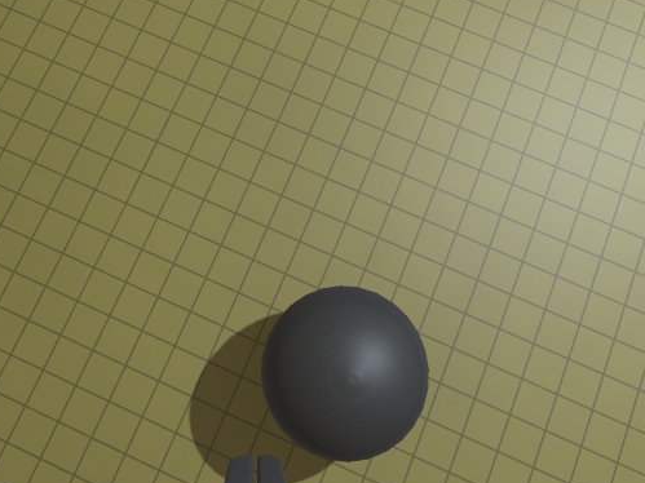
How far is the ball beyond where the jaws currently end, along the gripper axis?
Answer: 27 millimeters.
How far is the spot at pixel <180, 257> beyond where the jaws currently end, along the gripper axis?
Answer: 80 millimeters.
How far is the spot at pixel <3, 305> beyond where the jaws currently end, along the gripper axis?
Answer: 73 millimeters.
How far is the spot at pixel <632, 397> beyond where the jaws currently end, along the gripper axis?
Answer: 53 millimeters.
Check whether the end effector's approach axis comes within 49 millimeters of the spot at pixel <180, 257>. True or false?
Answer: True.
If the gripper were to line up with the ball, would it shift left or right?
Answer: Right.
